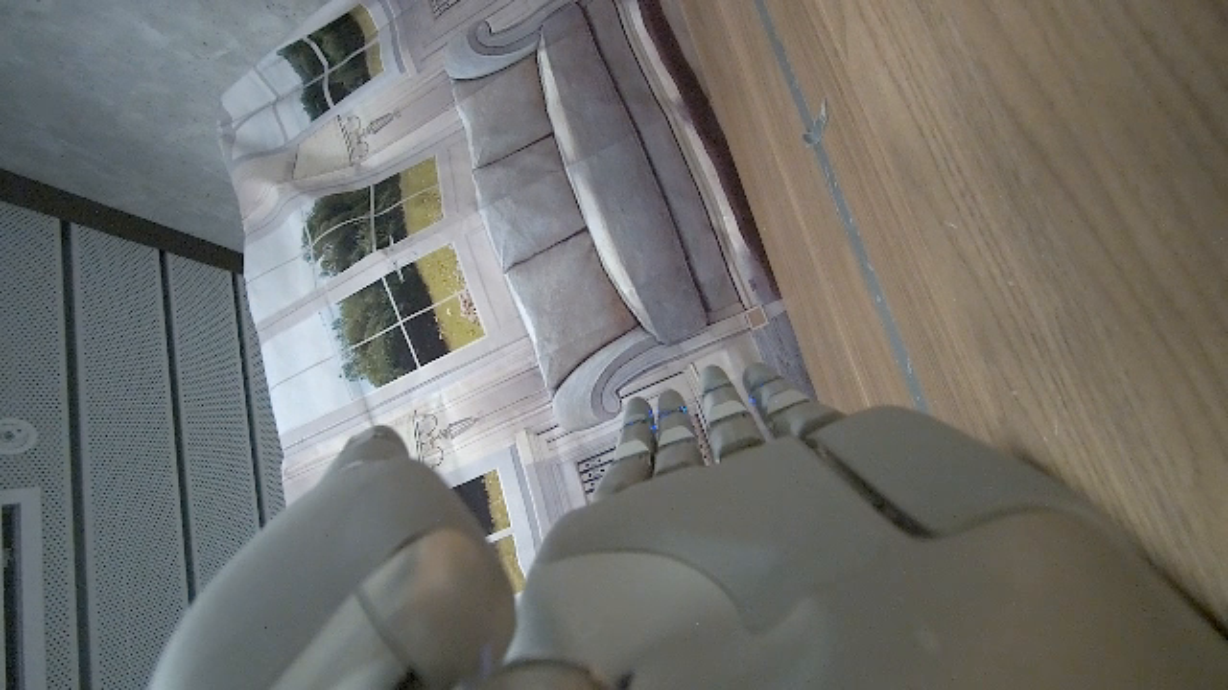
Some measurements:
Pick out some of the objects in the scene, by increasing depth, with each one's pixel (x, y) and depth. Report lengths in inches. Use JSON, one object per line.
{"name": "grey perforated wall panel", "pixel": [137, 593], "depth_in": 39.3}
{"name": "grey perforated wall panel", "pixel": [217, 457], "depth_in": 47.5}
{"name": "grey perforated wall panel", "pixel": [267, 443], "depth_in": 52.2}

